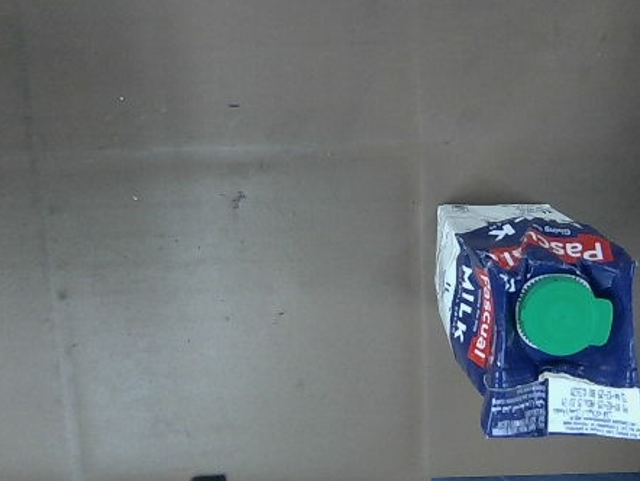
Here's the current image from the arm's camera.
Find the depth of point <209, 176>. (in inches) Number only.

18.0

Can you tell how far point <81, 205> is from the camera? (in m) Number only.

0.469

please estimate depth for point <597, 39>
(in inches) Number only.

16.4

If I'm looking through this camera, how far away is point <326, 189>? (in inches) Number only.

17.7

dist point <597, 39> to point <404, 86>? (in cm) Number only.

12.8

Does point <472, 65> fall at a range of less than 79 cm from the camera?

Yes

